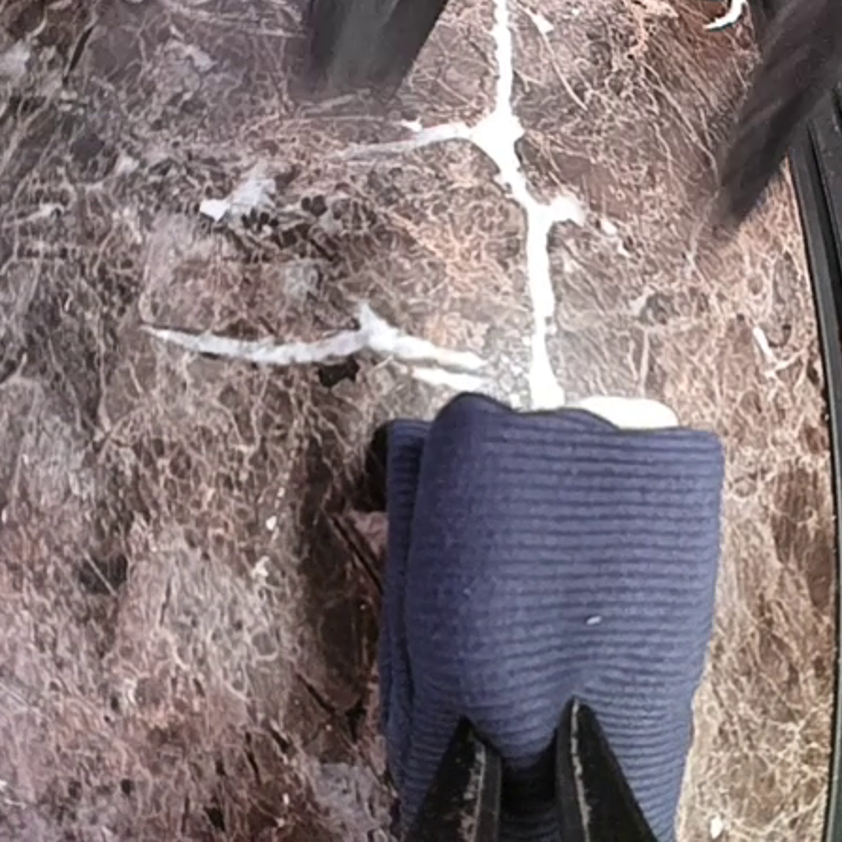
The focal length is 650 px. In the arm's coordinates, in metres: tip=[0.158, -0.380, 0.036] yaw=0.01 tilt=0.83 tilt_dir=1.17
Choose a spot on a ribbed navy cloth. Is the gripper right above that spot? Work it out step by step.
Ribbed navy cloth: pixel (552, 535)
Going straight down, the gripper lands at: (528, 735)
Error right in the picture ~ -0.004 m
Error up in the picture ~ 0.030 m
Picture right, in the arm's axes = (cos(yaw), sin(yaw)) = (cos(0.01), sin(0.01)) = (1.000, 0.010)
Picture up, in the arm's axes = (-sin(yaw), cos(yaw)) = (-0.010, 1.000)
Move = error right * picture right + error up * picture up = -0.004 * (1.000, 0.010) + 0.030 * (-0.010, 1.000) = (-0.004, 0.030) m
Target = tip + move = (0.158, -0.380) + (-0.004, 0.030) = (0.154, -0.350) m
Distance to move = sqrt((-0.004)**2 + 0.030**2) = 0.030 m
Lined up (within 0.02 m)? 0.030 >= 0.02, so no
